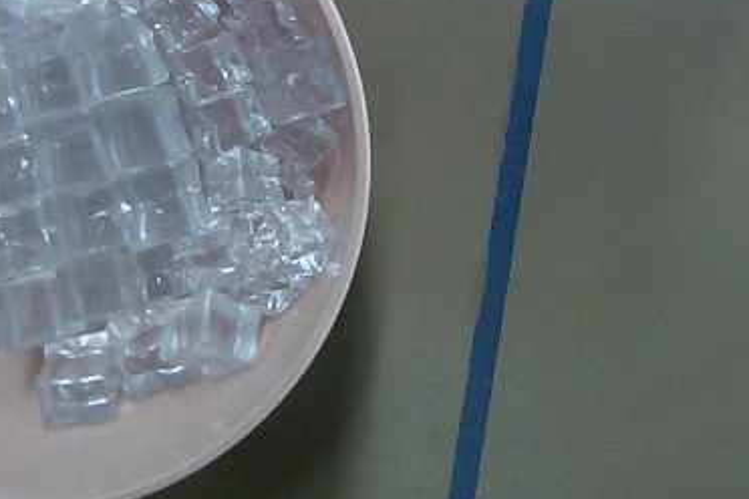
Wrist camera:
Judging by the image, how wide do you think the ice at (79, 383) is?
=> 2.6 centimeters.
